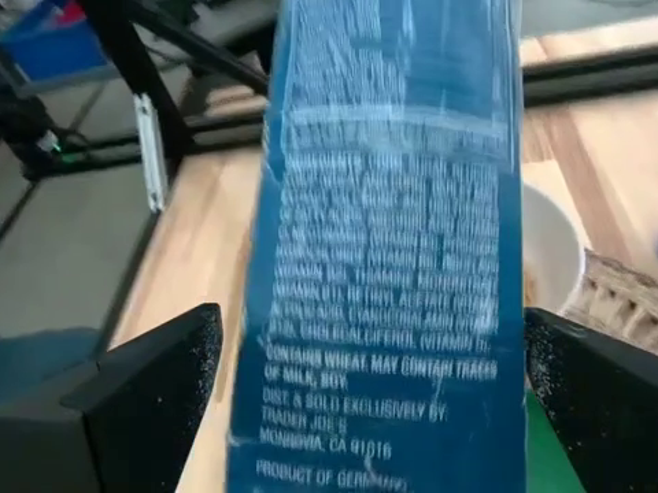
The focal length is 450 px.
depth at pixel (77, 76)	210 cm
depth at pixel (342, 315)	10 cm
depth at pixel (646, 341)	35 cm
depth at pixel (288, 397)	10 cm
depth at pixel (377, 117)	11 cm
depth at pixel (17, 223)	206 cm
